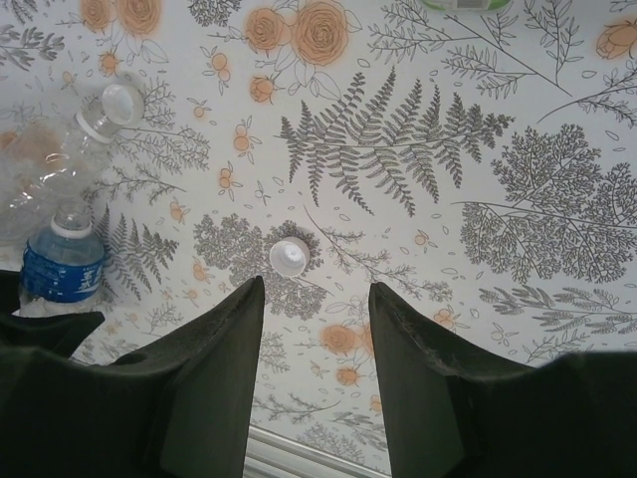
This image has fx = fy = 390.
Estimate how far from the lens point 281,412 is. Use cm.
~39.2 centimetres
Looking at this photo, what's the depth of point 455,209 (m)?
~0.273 metres
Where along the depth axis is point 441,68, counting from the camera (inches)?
~9.7 inches
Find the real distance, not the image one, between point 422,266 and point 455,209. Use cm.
~5.0 centimetres
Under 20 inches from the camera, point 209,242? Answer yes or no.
yes
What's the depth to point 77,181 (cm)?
~37.2 centimetres
